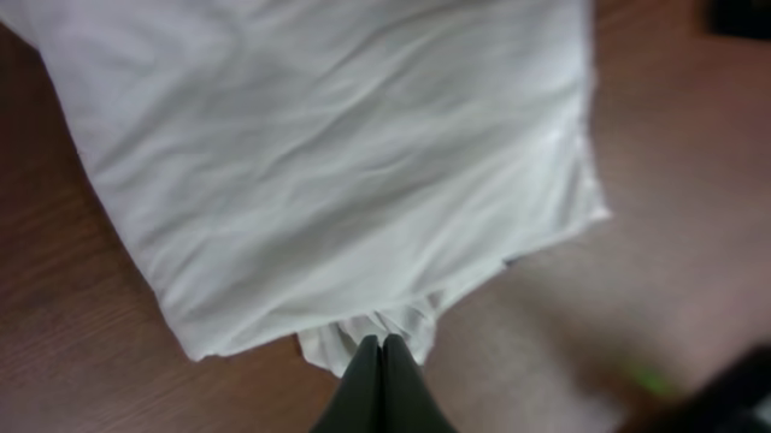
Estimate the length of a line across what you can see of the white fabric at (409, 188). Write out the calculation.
Physical size ~ 25.3 cm
Opposite edges: (94, 188), (598, 188)
Size in pixels = 598 - 94 = 504 px
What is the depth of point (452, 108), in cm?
18.9
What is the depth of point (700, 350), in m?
0.312
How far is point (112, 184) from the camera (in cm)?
14.7
